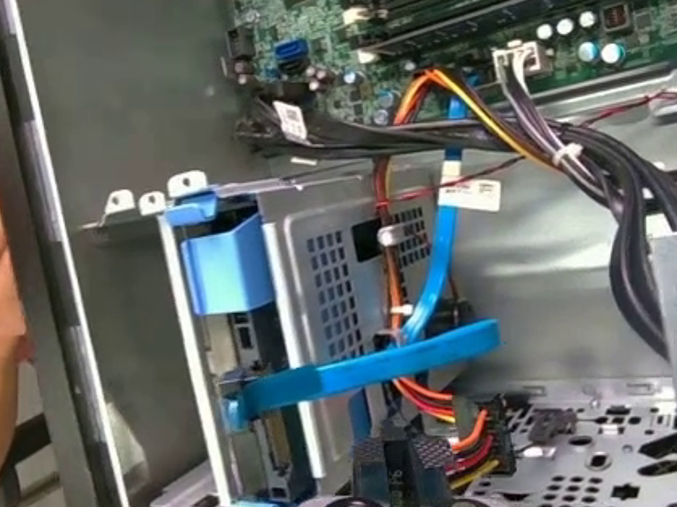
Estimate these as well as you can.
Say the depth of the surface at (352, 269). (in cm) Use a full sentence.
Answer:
The range from the camera to the surface at (352, 269) is 25.6 centimeters.
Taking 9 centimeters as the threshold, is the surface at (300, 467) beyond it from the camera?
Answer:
Yes.
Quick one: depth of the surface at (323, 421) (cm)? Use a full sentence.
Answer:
The surface at (323, 421) sits 22.3 centimeters from the camera.
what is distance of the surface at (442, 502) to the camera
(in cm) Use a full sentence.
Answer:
The surface at (442, 502) appears at a camera distance of 12.0 centimeters.
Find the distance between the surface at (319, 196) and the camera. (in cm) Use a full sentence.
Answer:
The surface at (319, 196) sits 24.5 centimeters from the camera.
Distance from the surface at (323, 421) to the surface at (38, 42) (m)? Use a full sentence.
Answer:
Going straight from the surface at (38, 42) to the surface at (323, 421) covers 0.174 meters.
